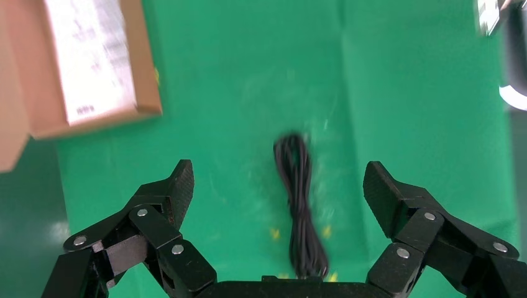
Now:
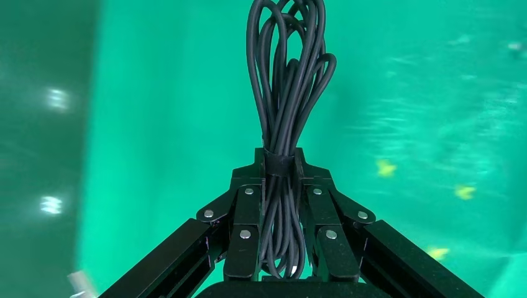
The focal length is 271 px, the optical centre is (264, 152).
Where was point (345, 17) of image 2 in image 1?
[208, 154]
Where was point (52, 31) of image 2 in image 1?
[31, 222]
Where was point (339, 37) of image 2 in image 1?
[209, 167]
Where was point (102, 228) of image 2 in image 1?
out of view
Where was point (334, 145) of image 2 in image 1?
[236, 234]
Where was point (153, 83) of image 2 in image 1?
hidden
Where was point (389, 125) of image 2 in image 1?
[263, 209]
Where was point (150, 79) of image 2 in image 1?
hidden
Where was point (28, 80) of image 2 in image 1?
[20, 262]
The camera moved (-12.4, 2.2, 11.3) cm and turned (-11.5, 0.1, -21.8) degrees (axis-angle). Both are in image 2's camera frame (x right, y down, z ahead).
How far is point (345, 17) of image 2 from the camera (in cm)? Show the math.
In image 1: (208, 154)
Lens distortion: small
With the camera's turn undone = (208, 154) rotated by (11.5, -0.1, 21.8) degrees = (220, 78)
Disparity in x = 220 − 345 = -125 px
Pixels from centre = 220 − 264 = -44 px
Depth = (focal length × move right − pixels from centre × move ahead) ÷ disparity = (271 × (-12.4) − (-44) × 11.3) ÷ (-125) = (-3360.4 − (-497.2)) ÷ (-125) = -2863.2 ÷ (-125) = 22.9 cm
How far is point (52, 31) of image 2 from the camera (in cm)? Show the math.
In image 1: (31, 222)
Lens distortion: small
With the camera's turn undone = (31, 222) rotated by (11.5, -0.1, 21.8) degrees = (31, 77)
Disparity in y = 77 − 31 = 46 px
Pixels from centre = 77 − 152 = -75 px
Depth = (focal length × move down − pixels from centre × move ahead) ÷ disparity = (271 × 2.2 − (-75) × 11.3) ÷ 46 = (596.2 − (-847.5)) ÷ 46 = 1443.7 ÷ 46 = 31.4 cm
